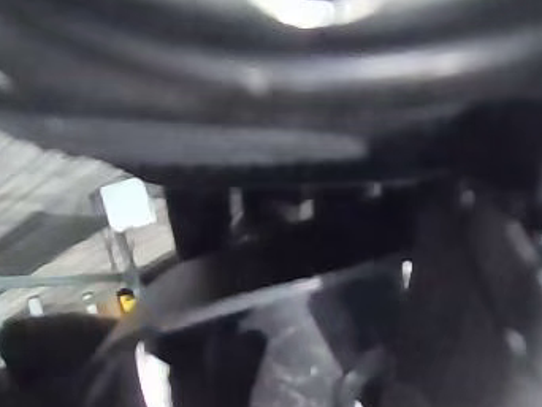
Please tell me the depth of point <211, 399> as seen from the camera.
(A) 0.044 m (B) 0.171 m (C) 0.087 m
C
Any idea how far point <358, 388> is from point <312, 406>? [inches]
0.5 in.
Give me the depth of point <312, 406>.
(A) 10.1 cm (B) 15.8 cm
A
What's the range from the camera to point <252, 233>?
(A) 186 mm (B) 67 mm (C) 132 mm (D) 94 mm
D
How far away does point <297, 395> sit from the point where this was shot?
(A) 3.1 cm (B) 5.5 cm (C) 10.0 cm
C
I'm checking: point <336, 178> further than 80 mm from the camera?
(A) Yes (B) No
B
